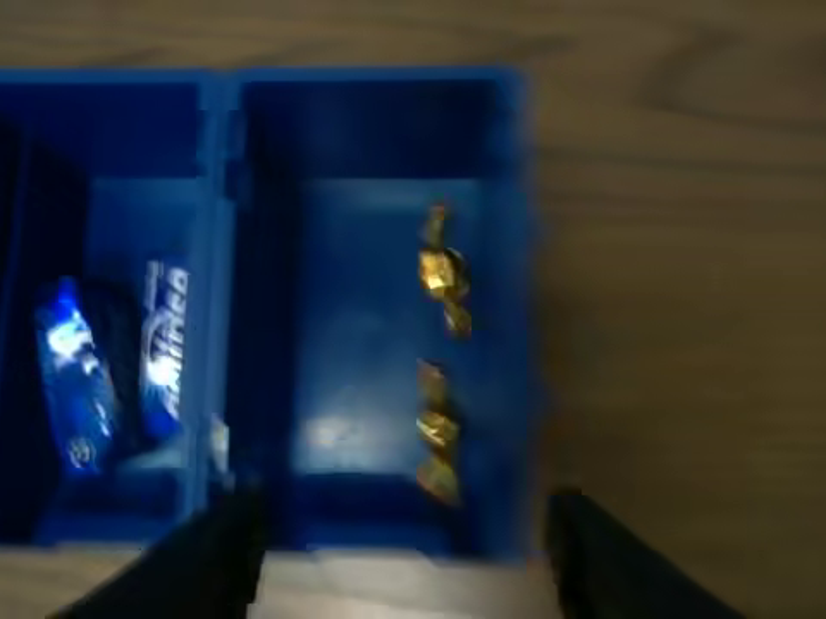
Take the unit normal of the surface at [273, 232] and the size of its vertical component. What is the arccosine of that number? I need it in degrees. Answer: roughly 88°
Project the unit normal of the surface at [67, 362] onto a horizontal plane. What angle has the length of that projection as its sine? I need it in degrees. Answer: roughly 6°
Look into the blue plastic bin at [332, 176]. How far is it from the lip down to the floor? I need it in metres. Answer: roughly 0.08 m
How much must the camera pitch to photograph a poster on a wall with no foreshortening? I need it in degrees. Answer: roughly 81°
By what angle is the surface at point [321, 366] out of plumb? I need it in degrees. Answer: roughly 90°
